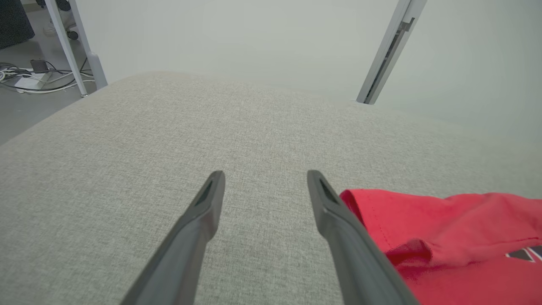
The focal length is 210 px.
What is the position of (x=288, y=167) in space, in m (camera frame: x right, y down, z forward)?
(0.017, 0.005, 0.212)

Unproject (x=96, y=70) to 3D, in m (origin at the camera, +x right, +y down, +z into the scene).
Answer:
(-0.676, -0.355, 0.767)

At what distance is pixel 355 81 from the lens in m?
0.69

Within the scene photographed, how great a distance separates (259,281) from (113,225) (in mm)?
112

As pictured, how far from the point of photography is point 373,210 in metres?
0.17

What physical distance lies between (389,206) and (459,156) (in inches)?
7.53

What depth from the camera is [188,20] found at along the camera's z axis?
635 millimetres

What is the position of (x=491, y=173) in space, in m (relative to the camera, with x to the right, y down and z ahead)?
(0.285, 0.015, 0.256)

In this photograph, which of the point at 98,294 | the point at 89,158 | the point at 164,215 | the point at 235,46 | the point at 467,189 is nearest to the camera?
the point at 98,294

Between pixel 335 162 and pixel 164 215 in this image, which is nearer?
pixel 164 215

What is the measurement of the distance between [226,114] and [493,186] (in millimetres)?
340

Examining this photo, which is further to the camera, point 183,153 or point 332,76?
point 332,76

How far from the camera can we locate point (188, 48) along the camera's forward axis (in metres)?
0.69

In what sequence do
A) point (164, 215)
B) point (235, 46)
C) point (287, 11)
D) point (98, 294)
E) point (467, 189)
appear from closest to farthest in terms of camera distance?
point (98, 294), point (164, 215), point (467, 189), point (287, 11), point (235, 46)

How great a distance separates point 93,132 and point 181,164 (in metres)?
0.12

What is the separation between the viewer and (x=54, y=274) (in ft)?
0.40

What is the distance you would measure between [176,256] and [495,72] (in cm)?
95.4

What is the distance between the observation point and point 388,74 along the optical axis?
25.93 inches

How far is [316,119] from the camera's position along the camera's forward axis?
29.9cm

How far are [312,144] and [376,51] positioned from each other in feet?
1.84

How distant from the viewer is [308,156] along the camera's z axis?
228 millimetres

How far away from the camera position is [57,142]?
207 mm
